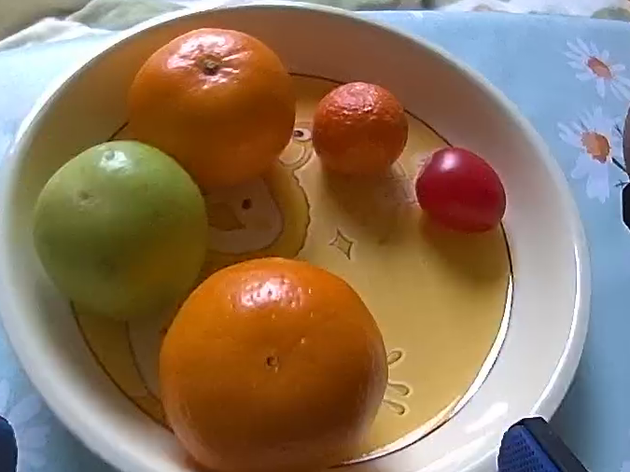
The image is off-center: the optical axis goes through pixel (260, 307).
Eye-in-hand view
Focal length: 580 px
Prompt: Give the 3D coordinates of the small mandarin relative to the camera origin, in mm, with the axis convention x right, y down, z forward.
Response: [35, -44, 196]

